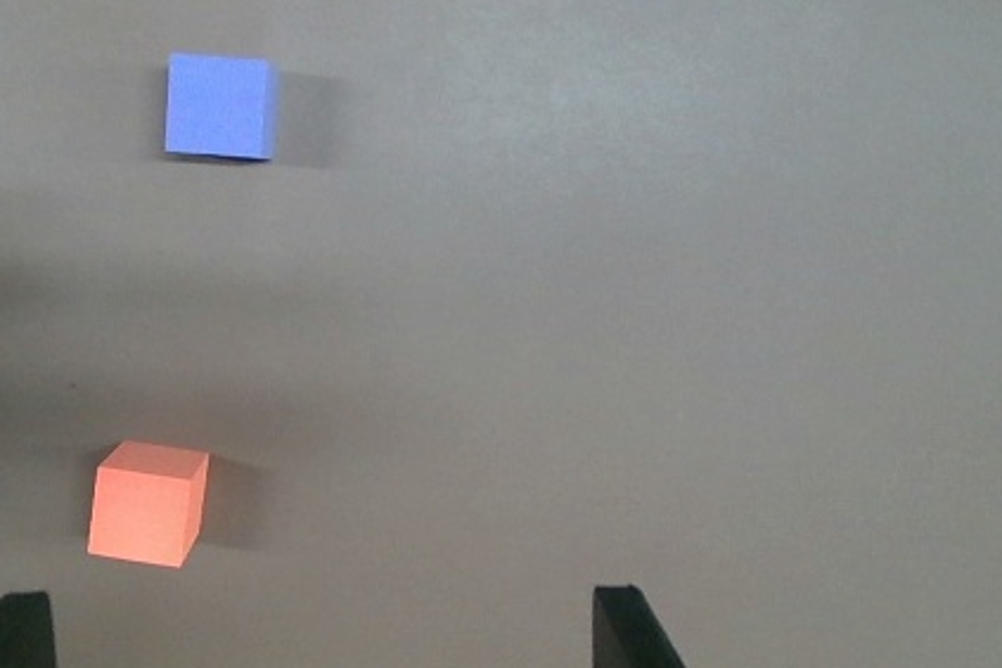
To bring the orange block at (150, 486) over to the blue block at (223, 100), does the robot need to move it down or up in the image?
Up.
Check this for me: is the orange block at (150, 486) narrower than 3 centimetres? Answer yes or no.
No.
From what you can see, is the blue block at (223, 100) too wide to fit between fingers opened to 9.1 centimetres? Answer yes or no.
No.
